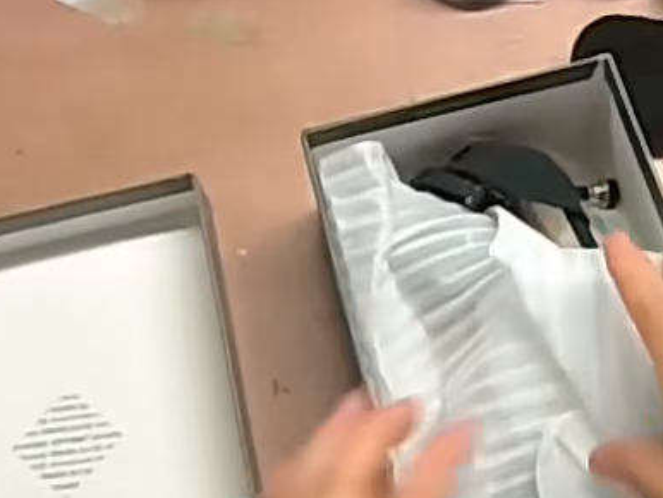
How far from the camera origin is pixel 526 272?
45.4cm

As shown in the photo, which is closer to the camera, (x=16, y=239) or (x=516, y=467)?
(x=516, y=467)

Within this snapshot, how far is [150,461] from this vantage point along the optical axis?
56.5 cm

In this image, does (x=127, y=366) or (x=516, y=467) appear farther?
(x=127, y=366)

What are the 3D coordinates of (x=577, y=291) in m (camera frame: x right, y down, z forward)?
(0.104, 0.018, 0.451)

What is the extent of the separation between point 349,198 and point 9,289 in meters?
0.207

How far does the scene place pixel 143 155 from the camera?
2.068 feet

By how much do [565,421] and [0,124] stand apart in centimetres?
37.3

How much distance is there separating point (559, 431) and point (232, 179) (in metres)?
0.251

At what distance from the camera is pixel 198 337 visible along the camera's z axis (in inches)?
22.92

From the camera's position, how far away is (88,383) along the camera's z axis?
22.80 inches

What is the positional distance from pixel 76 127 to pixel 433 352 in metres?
0.263

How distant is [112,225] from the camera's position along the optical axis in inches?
24.10

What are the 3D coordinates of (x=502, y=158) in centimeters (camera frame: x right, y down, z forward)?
(8.8, -4.6, 55.0)

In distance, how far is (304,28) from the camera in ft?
2.084

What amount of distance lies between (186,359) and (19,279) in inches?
3.99

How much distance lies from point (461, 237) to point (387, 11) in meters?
0.183

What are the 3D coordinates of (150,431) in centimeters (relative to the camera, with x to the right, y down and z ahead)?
(-9.0, 9.1, 57.0)

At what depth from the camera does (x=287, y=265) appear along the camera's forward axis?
0.591m

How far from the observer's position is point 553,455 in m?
0.441
